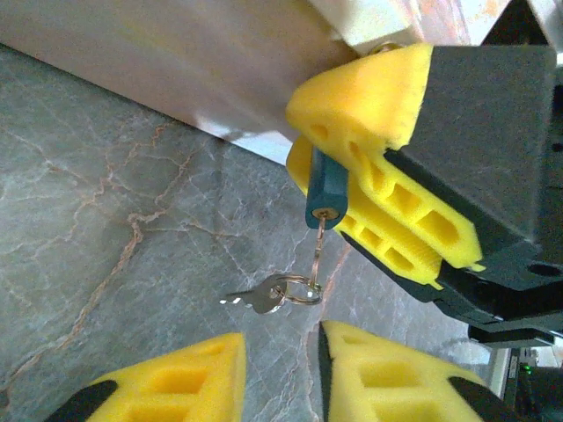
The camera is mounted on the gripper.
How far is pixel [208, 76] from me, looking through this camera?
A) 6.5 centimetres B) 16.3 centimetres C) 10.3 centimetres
C
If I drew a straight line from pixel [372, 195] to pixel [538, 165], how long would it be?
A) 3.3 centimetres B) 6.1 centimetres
A
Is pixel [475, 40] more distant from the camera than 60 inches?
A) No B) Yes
A
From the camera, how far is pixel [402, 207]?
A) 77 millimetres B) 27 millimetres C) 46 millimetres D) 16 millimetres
A
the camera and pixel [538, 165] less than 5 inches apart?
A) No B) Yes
B
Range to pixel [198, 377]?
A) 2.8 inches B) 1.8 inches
A
